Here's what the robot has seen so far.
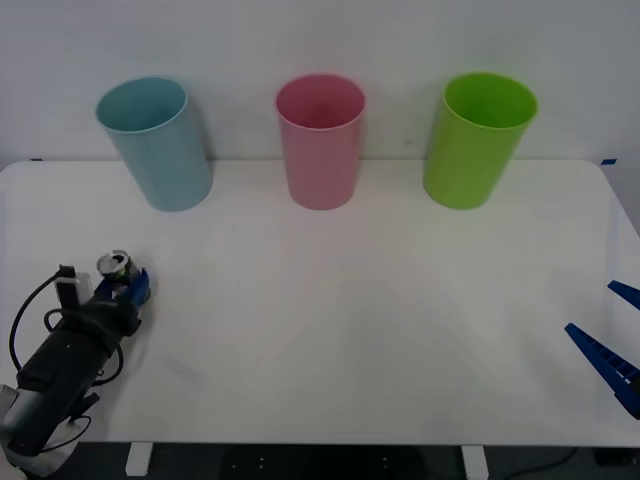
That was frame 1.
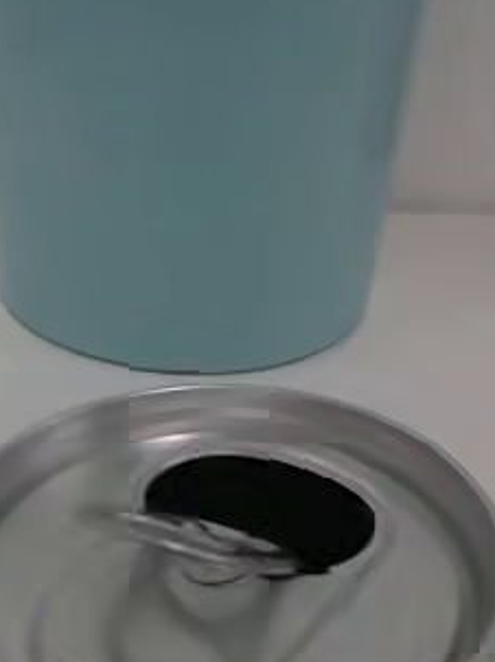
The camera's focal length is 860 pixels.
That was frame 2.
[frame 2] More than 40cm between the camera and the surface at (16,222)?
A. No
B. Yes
A
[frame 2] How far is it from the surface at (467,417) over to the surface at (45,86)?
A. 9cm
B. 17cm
B
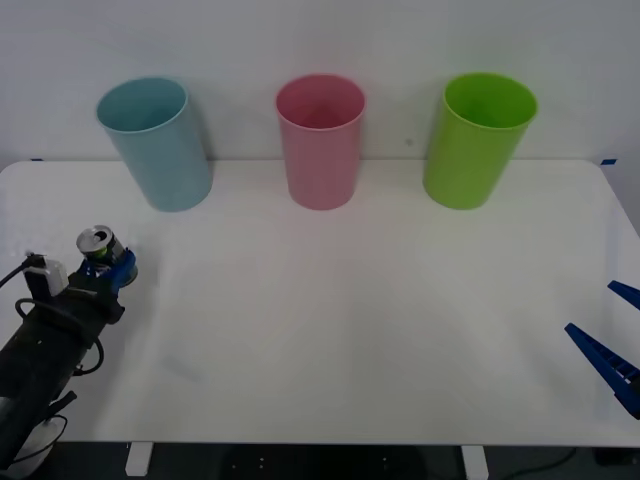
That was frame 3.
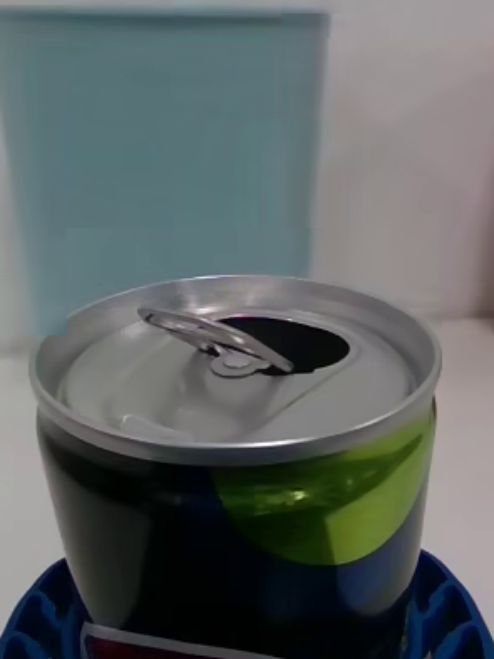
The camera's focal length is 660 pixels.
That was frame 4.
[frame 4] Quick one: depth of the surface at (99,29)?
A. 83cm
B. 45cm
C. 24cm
C
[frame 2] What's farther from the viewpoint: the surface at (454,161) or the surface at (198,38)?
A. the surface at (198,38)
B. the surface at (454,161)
B
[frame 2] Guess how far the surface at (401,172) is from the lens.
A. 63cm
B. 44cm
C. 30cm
B
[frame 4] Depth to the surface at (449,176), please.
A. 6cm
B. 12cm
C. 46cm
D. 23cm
C
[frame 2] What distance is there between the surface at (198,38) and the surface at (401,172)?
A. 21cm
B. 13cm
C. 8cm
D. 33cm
A
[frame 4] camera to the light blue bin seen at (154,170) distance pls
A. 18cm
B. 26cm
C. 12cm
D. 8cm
B
